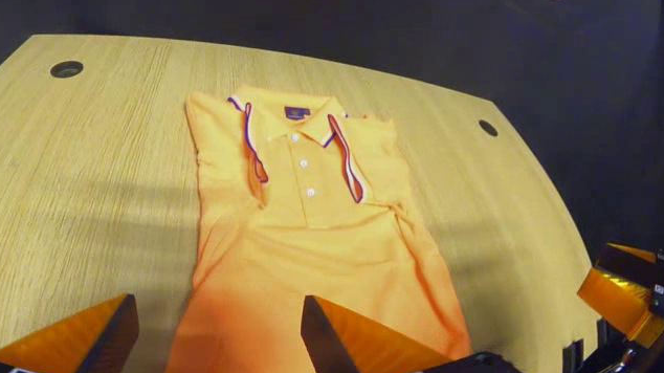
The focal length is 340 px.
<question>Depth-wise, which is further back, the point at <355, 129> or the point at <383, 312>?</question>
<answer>the point at <355, 129></answer>
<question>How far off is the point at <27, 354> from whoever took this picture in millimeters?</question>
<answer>60 mm</answer>
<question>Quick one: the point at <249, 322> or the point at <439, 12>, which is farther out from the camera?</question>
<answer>the point at <439, 12></answer>
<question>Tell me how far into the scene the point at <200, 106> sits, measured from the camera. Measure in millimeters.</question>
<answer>407 mm</answer>
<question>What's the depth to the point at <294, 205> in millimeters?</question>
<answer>372 mm</answer>
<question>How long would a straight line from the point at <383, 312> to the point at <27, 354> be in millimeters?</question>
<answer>305 mm</answer>
